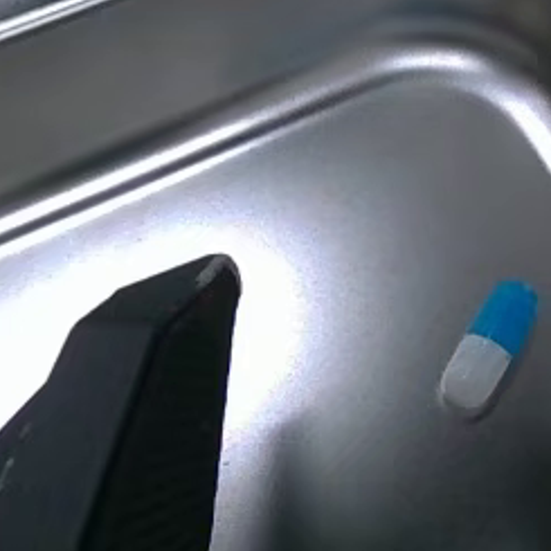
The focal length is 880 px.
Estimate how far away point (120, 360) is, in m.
0.071
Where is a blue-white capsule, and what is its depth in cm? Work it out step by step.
Position in the image: (495, 338)
Edges: (455, 411), (525, 285)
Size in pixels = sqrt((525 - 455)^2 + (411 - 285)^2) = 144 px
Physical size: about 2.2 cm
Depth = focal length * physical size / size in pixels = 880 * 2.2 / 144 = 13.4 cm
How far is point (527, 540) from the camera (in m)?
0.119
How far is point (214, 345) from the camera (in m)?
0.092
